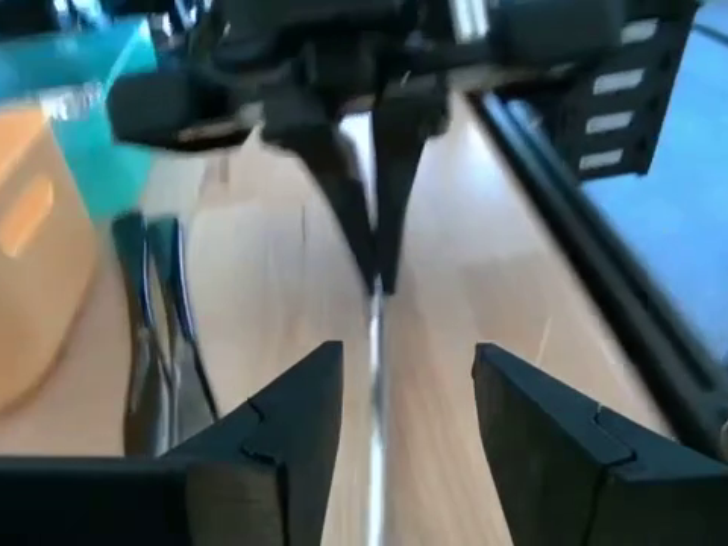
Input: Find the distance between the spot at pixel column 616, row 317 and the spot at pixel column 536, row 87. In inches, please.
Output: Somewhere around 4.1 in.
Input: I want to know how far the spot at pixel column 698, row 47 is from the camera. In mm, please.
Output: Roughly 2271 mm from the viewpoint.
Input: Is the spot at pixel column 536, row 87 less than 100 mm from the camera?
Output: no
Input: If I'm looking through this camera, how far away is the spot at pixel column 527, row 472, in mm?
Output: Around 79 mm.
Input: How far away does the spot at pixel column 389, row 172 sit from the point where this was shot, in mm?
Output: Its depth is about 202 mm.
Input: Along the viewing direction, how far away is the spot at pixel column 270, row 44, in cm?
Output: About 18.3 cm from the camera.
